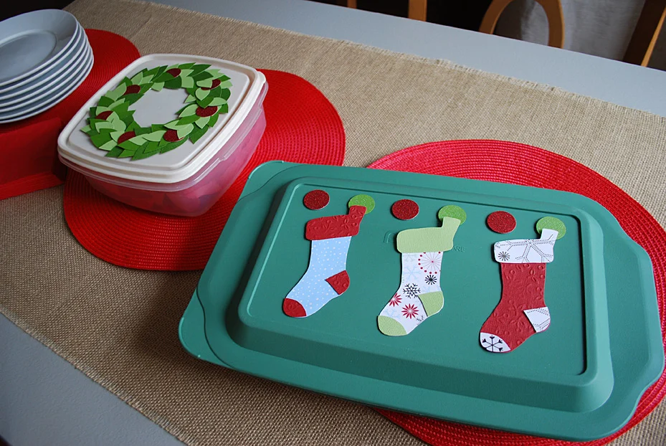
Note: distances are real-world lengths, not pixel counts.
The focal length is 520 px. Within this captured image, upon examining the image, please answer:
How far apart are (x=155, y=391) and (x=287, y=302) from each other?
20 cm

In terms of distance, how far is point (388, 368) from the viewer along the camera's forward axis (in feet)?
1.62

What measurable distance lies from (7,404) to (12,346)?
0.08m

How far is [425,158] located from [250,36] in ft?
1.57

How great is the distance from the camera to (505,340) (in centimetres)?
48

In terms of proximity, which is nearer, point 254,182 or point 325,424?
point 325,424

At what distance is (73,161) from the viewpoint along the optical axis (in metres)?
0.70

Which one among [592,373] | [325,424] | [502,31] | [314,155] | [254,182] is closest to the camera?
[592,373]

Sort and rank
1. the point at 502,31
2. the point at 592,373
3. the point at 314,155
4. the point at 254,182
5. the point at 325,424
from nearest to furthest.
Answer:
the point at 592,373, the point at 325,424, the point at 254,182, the point at 314,155, the point at 502,31

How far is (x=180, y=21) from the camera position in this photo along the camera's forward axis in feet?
3.53

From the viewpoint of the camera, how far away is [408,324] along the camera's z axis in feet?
1.65

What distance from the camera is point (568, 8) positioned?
1.33m

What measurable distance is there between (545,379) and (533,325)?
0.17 ft

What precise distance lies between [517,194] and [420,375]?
0.25 m

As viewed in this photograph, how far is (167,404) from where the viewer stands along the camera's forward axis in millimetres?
583

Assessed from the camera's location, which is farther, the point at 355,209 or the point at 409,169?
the point at 409,169

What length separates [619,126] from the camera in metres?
0.77

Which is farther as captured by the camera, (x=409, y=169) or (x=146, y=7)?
(x=146, y=7)

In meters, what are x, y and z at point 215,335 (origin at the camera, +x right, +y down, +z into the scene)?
(-0.12, 0.12, 0.55)

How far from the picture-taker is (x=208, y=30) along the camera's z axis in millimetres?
1045

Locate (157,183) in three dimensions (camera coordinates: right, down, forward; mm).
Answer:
(-224, -51, 664)

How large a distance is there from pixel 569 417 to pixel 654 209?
0.35 metres

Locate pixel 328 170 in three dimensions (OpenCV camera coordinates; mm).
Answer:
(-5, -66, 653)
